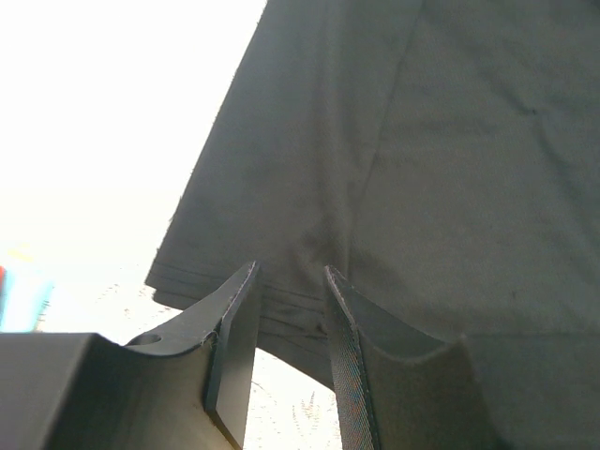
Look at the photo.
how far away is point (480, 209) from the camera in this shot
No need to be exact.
Depth: 20 cm.

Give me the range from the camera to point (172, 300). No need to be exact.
That's 21 cm.

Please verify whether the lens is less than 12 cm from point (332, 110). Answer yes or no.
no

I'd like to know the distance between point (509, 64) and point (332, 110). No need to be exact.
Around 10 cm, point to point.

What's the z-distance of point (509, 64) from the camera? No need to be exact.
It's 21 cm away.

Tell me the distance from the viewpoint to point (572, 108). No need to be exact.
Point (572, 108) sits about 20 cm away.

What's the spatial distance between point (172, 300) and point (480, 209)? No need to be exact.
Around 18 cm.

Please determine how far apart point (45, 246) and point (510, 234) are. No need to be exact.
About 27 cm apart.

